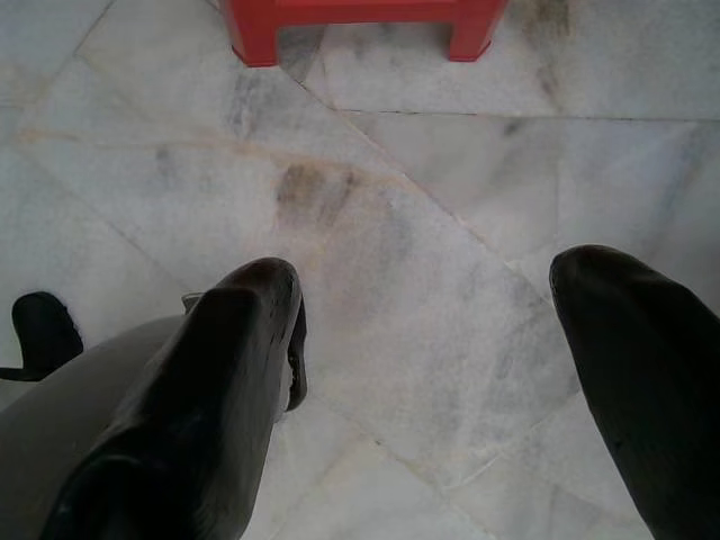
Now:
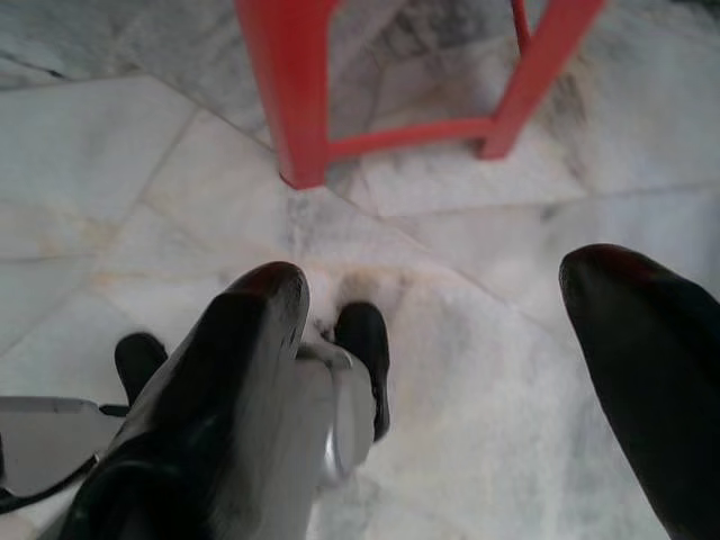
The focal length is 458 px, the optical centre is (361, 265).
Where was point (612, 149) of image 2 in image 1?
[591, 68]
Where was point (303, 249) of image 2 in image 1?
[249, 132]
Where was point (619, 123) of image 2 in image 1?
[603, 40]
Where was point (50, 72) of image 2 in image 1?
out of view
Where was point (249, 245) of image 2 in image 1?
[191, 120]
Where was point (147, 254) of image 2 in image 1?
[81, 116]
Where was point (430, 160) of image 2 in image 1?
[396, 52]
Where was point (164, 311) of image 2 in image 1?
[95, 179]
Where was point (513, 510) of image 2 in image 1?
[430, 420]
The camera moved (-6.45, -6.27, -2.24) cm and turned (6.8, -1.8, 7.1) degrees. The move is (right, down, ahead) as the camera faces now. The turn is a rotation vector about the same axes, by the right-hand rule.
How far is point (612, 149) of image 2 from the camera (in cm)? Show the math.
Match in image 1: (591, 68)
Lens distortion: small
Corrected for the turn = (591, 68) rotated by (-6.8, 1.8, -7.1) degrees = (576, 101)
Parallax in y = 101 − 149 = -48 px
Pixels from centre = 101 − 265 = -164 px
Depth = (focal length × move down − pixels from centre × move ahead) / parallax = (458 × (-6.27) − (-164) × (-2.24)) / (-48) = (-2871.66 − 367.36) / (-48) = -3239.02 / (-48) = 67.5 cm
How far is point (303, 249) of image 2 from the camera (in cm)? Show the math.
Match in image 1: (249, 132)
Lens distortion: small
Corrected for the turn = (249, 132) rotated by (-6.8, 1.8, -7.1) degrees = (255, 203)
Parallax in x = 255 − 303 = -48 px
Pixels from centre = 255 − 361 = -106 px
Depth = (focal length × move right − pixels from centre × move ahead) / parallax = (458 × (-6.45) − (-106) × (-2.24)) / (-48) = (-2954.1 − 237.44) / (-48) = -3191.54 / (-48) = 66.5 cm
